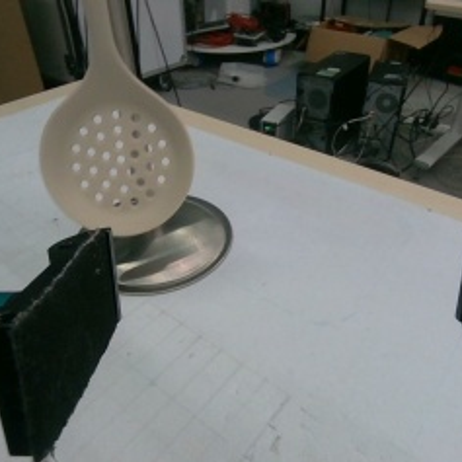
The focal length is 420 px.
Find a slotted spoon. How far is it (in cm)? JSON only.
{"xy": [115, 145], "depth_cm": 32.1}
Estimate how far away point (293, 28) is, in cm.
302.1
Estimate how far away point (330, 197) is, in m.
0.45
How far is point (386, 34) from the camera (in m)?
2.41
